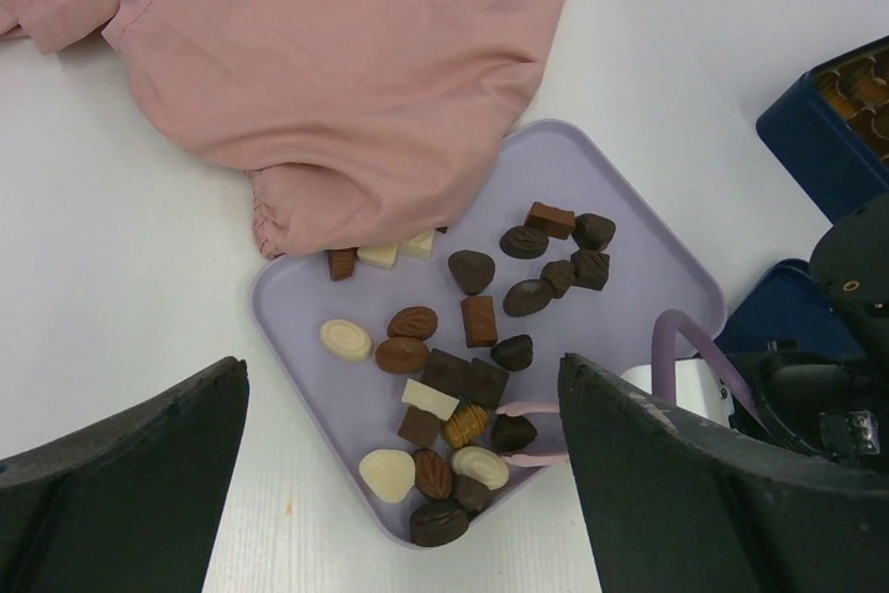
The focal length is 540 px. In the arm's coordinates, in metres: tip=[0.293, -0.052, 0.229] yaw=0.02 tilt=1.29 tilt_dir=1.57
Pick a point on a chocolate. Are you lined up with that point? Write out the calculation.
Chocolate: pixel (471, 264)
Going straight down, the gripper lands at: (382, 453)
Error right in the picture ~ 0.061 m
Error up in the picture ~ 0.128 m
Picture right, in the arm's axes = (cos(yaw), sin(yaw)) = (cos(0.02), sin(0.02)) = (1.000, 0.020)
Picture up, in the arm's axes = (-sin(yaw), cos(yaw)) = (-0.020, 1.000)
Move = error right * picture right + error up * picture up = 0.061 * (1.000, 0.020) + 0.128 * (-0.020, 1.000) = (0.058, 0.129) m
New position = tip + move = (0.293, -0.052) + (0.058, 0.129) = (0.351, 0.077) m
Distance to move = sqrt(0.058**2 + 0.129**2) = 0.141 m
Lined up (within 0.02 m)? 0.141 >= 0.02, so no
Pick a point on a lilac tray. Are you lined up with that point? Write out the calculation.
Lilac tray: pixel (555, 169)
Going straight down, the gripper lands at: (382, 453)
Error right in the picture ~ 0.141 m
Error up in the picture ~ 0.227 m
Picture right, in the arm's axes = (cos(yaw), sin(yaw)) = (cos(0.02), sin(0.02)) = (1.000, 0.020)
Picture up, in the arm's axes = (-sin(yaw), cos(yaw)) = (-0.020, 1.000)
Move = error right * picture right + error up * picture up = 0.141 * (1.000, 0.020) + 0.227 * (-0.020, 1.000) = (0.136, 0.230) m
New position = tip + move = (0.293, -0.052) + (0.136, 0.230) = (0.429, 0.178) m
Distance to move = sqrt(0.136**2 + 0.230**2) = 0.267 m
Lined up (within 0.02 m)? 0.267 >= 0.02, so no
